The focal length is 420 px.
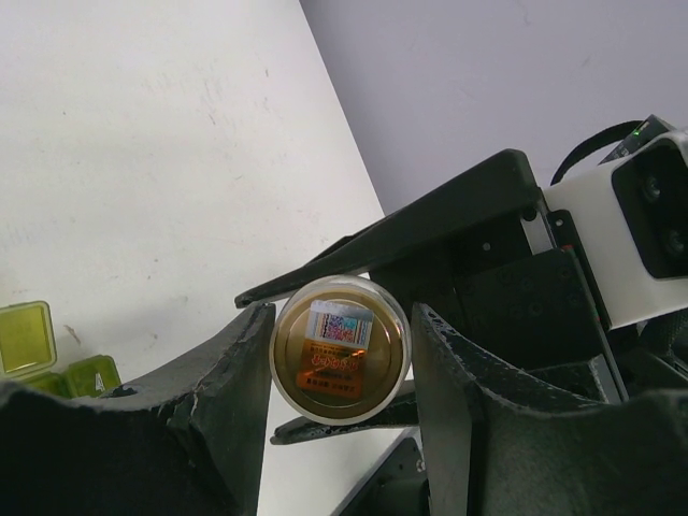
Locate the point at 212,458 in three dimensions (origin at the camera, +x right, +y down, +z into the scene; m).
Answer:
(-0.023, 0.034, 0.072)

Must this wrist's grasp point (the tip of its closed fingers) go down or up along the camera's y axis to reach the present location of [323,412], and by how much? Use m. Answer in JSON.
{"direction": "down", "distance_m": 0.025}

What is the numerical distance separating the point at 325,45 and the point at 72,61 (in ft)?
1.553

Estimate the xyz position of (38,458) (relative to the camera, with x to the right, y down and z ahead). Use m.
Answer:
(-0.028, 0.018, 0.037)

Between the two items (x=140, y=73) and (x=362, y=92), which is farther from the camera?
(x=362, y=92)

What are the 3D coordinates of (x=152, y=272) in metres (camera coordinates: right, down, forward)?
(-0.155, 0.008, 0.338)

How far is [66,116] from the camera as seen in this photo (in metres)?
0.325

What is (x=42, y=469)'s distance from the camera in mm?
38

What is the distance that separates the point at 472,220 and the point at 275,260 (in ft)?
1.052

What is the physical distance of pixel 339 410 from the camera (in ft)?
0.394

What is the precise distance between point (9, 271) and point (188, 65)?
0.289 metres

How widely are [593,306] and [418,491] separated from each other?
13.21 inches

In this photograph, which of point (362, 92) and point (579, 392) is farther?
point (362, 92)

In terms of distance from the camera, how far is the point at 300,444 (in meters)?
0.396

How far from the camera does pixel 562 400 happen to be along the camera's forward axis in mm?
67

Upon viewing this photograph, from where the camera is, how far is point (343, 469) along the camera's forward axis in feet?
1.405

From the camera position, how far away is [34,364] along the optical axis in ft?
0.786

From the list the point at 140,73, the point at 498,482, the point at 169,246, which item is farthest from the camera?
the point at 140,73

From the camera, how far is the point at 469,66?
0.612 meters

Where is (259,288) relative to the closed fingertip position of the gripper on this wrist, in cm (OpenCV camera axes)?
(-3.4, -0.7, 2.1)

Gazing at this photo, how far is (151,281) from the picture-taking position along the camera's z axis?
1.099 feet

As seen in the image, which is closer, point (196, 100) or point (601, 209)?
point (601, 209)

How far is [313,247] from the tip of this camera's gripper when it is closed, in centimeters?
36.5

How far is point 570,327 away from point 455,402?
3.79 inches

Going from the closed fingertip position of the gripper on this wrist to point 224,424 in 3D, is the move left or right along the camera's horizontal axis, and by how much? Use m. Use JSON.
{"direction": "left", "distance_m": 0.023}

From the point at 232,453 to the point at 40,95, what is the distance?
0.351 meters

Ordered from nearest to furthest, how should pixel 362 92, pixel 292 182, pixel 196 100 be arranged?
pixel 196 100
pixel 292 182
pixel 362 92
